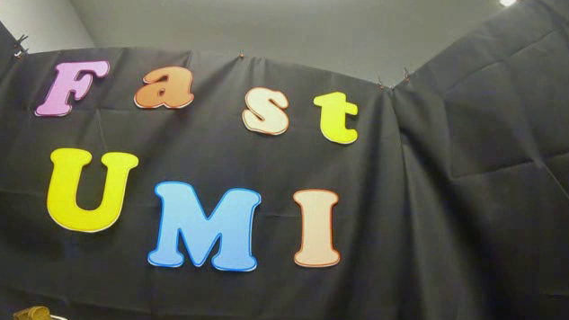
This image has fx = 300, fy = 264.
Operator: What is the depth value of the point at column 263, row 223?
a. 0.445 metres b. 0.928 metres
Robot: b
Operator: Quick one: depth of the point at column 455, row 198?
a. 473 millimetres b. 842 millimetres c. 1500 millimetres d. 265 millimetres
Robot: b
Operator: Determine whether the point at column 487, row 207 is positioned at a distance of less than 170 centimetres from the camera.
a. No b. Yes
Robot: b
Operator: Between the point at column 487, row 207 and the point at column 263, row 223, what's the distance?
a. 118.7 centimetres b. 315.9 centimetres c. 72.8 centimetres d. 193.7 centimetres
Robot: c
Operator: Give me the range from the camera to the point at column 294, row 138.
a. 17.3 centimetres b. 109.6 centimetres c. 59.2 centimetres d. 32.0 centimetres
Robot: b
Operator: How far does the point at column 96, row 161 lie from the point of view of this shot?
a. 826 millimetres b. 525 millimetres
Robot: a
